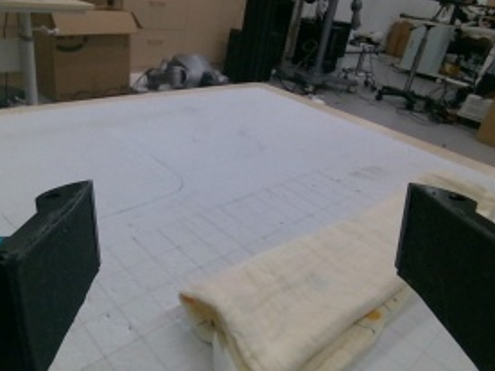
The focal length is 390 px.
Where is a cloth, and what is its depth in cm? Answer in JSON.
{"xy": [298, 307], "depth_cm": 20.4}
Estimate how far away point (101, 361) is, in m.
0.181
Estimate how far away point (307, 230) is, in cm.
30.0
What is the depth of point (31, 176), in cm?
31.9
